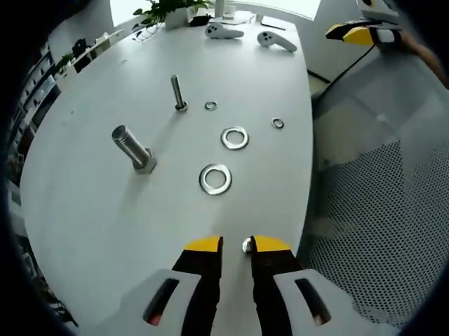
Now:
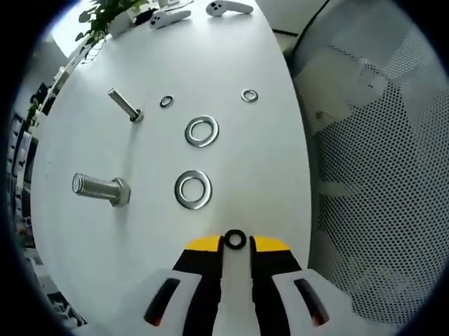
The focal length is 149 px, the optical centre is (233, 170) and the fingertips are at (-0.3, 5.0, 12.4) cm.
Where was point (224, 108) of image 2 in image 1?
[256, 126]
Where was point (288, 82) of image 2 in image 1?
[309, 122]
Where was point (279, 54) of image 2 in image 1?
[308, 95]
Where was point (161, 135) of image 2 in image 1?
[200, 130]
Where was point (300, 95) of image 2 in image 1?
[316, 137]
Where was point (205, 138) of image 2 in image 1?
[236, 144]
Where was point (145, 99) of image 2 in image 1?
[191, 96]
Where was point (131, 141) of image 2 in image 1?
[170, 125]
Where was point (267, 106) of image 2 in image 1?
[289, 136]
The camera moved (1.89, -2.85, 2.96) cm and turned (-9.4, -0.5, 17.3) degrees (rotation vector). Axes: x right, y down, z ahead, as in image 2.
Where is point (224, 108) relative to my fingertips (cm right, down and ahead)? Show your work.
In image 1: (256, 126)
Lens distortion: small
With the camera's turn undone = (256, 126) rotated by (9.4, 0.5, -17.3) degrees = (240, 93)
Parallax in x = 240 - 224 = 16 px
Pixels from centre = 240 - 233 = 7 px
Depth = (focal length * move right - pixels from centre * move ahead) / parallax = (149 * 1.89 - 7 * 2.96) / 16 = (281.61 - 20.72) / 16 = 260.89 / 16 = 16.3 cm
Right of the camera ~ -1.0 cm
Down from the camera ~ -7.3 cm
From the fingertips = (right, down, depth) - fingertips = (-1.0, -7.3, 16.3) - (-0.3, 5.0, 12.4) = (-0.7, -12.3, 3.9) cm
Would the fingertips close on that exact spot? no
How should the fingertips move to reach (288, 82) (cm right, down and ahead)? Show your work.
In image 1: (309, 122)
Lens distortion: too large to triangulate
Depth ~ 16.3 cm
Right of the camera ~ 7.3 cm
Down from the camera ~ -11.8 cm
From the fingertips = (right, down, depth) - fingertips = (7.3, -11.8, 16.3) - (-0.3, 5.0, 12.4) = (7.6, -16.8, 3.9) cm
Would the fingertips close on that exact spot? no
